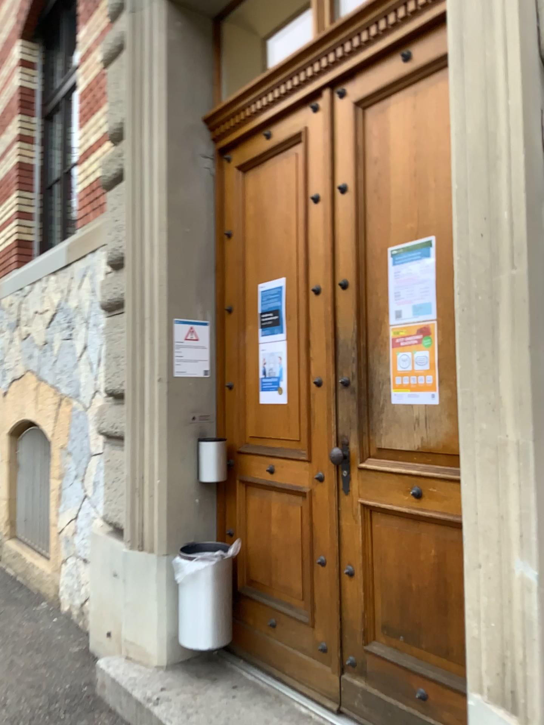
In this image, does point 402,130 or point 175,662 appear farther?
point 175,662

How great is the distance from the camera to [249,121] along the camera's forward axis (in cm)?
299

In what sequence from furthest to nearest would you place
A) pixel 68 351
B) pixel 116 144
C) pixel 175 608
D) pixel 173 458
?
pixel 68 351, pixel 116 144, pixel 173 458, pixel 175 608

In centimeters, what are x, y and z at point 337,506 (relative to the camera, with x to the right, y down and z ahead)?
(27, 62, 242)

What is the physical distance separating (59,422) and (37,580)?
1.35m

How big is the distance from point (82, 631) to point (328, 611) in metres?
2.18

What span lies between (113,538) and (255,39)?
294cm

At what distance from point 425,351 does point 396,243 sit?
17.0 inches

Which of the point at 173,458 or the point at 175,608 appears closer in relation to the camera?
the point at 175,608

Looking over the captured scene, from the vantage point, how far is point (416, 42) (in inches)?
87.3

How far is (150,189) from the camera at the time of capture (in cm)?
310

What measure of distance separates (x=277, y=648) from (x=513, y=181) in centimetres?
227

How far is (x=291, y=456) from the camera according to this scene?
2.73m

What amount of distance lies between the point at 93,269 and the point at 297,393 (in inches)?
91.0

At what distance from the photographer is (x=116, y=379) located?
11.4 feet

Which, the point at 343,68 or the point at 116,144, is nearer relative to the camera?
the point at 343,68

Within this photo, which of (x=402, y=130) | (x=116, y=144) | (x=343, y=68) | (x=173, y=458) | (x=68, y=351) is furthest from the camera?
(x=68, y=351)

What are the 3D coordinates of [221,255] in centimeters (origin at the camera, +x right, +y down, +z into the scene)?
(-26, -53, 317)

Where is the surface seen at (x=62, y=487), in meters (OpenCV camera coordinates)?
(-1.54, 0.98, 4.41)

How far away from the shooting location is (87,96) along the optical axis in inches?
182

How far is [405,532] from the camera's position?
2.21m

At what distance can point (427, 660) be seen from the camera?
2074 mm

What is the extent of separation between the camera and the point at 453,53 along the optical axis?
166 cm
